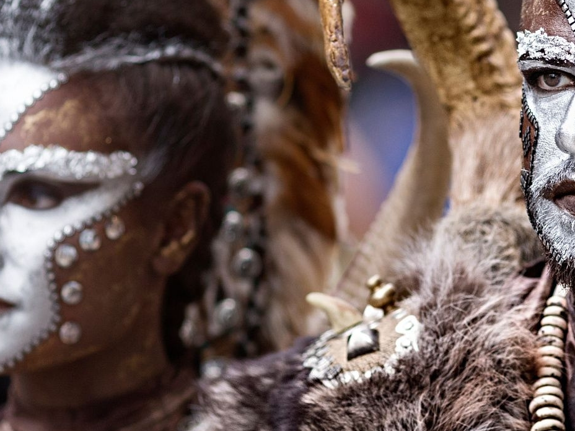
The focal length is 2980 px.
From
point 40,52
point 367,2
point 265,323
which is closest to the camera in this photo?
point 40,52

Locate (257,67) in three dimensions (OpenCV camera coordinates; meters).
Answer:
(-0.07, -0.34, 6.80)

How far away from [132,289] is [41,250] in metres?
0.32

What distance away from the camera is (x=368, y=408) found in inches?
180

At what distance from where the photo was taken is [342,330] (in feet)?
16.2

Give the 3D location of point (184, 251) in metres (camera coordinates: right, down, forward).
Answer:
(-0.21, 0.07, 6.00)

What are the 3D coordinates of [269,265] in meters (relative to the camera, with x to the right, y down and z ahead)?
(-0.04, 0.12, 6.85)

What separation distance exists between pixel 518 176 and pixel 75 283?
864mm

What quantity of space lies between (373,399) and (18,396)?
151 cm

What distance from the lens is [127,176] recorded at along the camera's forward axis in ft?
18.7

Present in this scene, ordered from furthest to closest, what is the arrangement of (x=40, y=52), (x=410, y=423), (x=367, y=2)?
(x=367, y=2) → (x=40, y=52) → (x=410, y=423)

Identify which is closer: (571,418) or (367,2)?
(571,418)

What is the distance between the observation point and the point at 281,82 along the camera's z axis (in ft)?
22.3

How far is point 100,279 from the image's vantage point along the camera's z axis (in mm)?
5627

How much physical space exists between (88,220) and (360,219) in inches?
228

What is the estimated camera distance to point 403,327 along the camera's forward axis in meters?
4.77

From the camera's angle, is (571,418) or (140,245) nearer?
(571,418)

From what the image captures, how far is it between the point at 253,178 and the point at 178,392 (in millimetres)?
809

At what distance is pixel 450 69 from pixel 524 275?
29.6 inches

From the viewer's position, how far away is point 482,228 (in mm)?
5133

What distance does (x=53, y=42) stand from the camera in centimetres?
575

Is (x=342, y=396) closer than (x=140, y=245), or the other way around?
(x=342, y=396)

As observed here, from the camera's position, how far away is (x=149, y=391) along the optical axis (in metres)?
5.98
